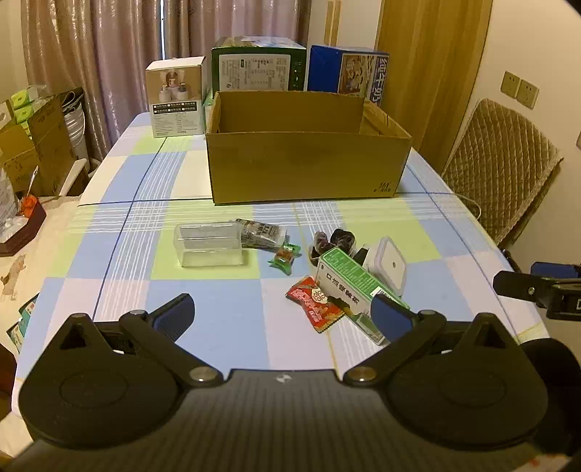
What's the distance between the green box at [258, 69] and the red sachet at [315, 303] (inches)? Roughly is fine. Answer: About 19 inches.
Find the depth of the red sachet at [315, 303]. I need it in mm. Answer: About 306 millimetres.
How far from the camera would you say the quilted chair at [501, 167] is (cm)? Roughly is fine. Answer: About 71 centimetres.
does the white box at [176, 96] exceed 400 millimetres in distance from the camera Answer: Yes.
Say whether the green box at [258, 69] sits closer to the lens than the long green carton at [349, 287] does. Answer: No.
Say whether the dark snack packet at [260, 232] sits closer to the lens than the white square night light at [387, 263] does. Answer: No.
